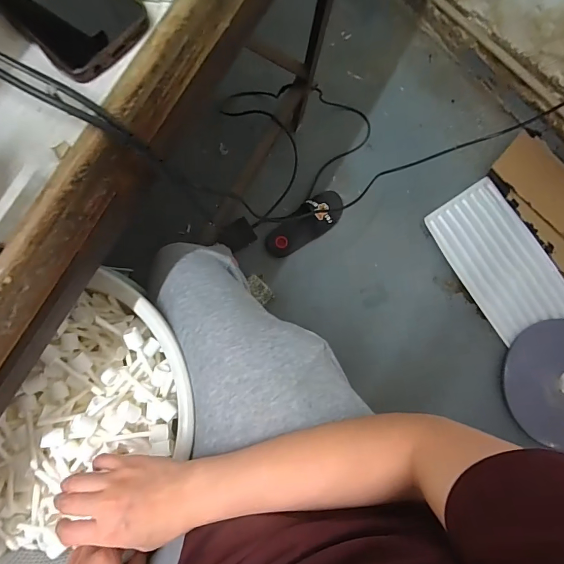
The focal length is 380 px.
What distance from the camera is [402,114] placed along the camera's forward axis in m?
1.108

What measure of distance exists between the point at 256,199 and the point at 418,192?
0.441 metres

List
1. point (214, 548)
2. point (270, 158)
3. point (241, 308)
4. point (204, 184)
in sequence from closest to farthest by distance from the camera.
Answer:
1. point (214, 548)
2. point (241, 308)
3. point (270, 158)
4. point (204, 184)

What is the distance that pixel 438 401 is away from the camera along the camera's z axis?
0.967 metres

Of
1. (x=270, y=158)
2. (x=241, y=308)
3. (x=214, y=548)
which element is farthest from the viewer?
(x=270, y=158)

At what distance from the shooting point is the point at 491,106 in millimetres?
1155

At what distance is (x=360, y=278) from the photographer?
3.348ft

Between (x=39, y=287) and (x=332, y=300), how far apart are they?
2.542 feet

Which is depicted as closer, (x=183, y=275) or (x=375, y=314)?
(x=183, y=275)

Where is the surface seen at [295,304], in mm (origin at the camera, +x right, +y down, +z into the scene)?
(35, 58, 989)

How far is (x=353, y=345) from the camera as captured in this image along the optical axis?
995 mm

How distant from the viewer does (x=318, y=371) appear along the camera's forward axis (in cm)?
42.2

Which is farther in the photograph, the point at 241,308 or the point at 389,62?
the point at 389,62

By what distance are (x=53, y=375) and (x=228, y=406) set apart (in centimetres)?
22.1

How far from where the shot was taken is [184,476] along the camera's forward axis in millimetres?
343

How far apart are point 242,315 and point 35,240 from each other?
8.62 inches

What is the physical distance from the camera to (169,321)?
1.473ft

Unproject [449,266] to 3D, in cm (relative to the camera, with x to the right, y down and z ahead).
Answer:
(46.0, -4.3, 105.7)

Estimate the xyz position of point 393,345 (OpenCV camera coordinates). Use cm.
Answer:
(29.1, 16.4, 99.9)

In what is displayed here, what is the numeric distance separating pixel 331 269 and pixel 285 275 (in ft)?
0.409

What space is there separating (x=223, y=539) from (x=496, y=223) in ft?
3.580

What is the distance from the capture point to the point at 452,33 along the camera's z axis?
1.120m

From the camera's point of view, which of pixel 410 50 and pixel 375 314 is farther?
pixel 410 50
